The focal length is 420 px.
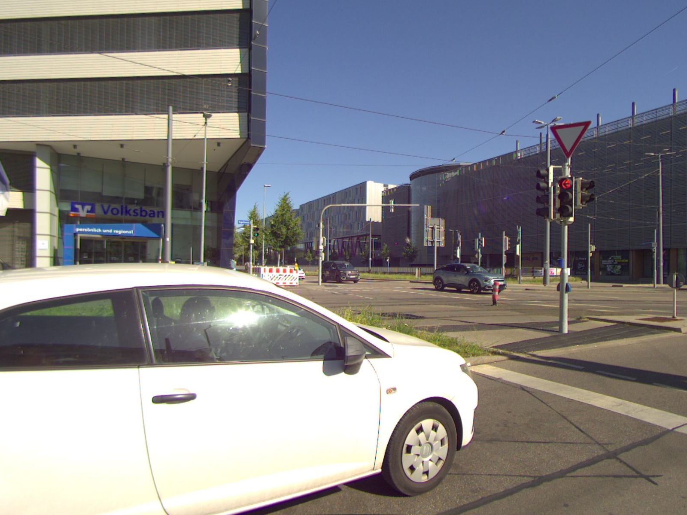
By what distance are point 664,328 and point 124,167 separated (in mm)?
33198

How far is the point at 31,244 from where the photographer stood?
2980 centimetres

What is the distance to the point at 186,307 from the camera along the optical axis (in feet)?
9.01

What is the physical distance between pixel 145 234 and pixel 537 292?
2697cm

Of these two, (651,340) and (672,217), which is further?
(672,217)

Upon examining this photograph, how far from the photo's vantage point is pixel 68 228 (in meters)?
27.8

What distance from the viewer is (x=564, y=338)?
7.79 m

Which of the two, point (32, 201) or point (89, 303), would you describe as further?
point (32, 201)

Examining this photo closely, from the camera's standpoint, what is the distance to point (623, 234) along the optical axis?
6120 cm

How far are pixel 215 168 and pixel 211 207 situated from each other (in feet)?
9.74

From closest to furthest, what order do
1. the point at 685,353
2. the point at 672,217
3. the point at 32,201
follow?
the point at 685,353, the point at 32,201, the point at 672,217

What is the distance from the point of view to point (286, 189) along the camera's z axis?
122 ft

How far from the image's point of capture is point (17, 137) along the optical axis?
26728mm

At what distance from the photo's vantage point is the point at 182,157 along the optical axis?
30763 millimetres

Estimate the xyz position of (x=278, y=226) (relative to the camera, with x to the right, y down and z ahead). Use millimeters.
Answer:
(-5571, -2563, 36517)

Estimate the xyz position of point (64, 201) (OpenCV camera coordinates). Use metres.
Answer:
(-19.21, -3.75, 29.94)

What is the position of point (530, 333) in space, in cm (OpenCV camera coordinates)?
(370, 144, 824)

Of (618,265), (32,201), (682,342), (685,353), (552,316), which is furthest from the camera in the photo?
(618,265)

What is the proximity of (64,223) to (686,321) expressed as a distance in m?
31.7

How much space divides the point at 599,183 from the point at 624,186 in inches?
488

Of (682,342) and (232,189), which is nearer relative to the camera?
(682,342)

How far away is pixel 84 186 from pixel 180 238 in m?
8.54

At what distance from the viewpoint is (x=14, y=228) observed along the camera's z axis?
3006 centimetres
